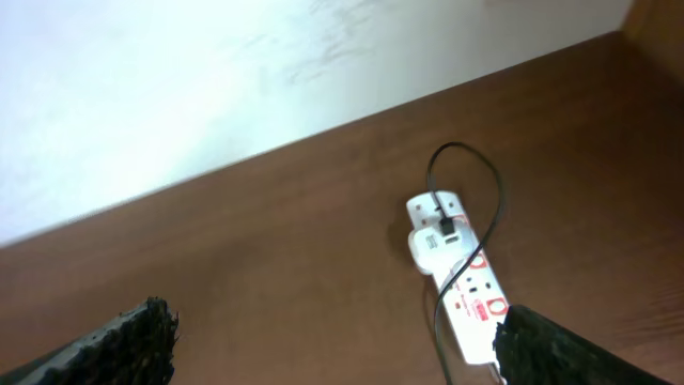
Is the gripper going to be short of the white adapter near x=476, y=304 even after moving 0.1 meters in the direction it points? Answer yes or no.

yes

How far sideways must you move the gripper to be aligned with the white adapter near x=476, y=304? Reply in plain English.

The lateral move that lines the hand up with the white adapter near x=476, y=304 is 15.0 centimeters right.

